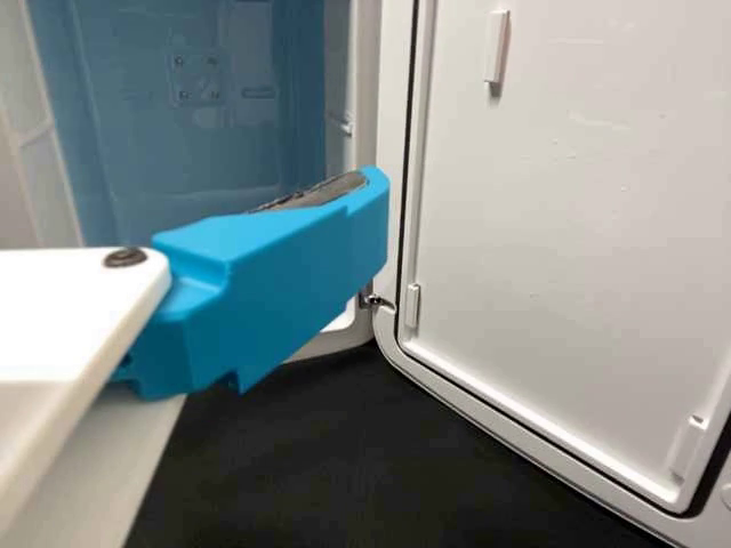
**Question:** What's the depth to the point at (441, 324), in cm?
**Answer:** Roughly 34.7 centimeters.

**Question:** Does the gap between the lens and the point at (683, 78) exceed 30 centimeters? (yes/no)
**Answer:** No.

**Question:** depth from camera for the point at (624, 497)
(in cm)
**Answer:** Roughly 27.0 centimeters.

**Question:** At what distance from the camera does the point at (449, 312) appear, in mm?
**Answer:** Roughly 338 millimeters.

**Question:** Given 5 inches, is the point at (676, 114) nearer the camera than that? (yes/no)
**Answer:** No.

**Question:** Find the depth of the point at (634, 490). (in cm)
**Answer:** Roughly 26.4 centimeters.

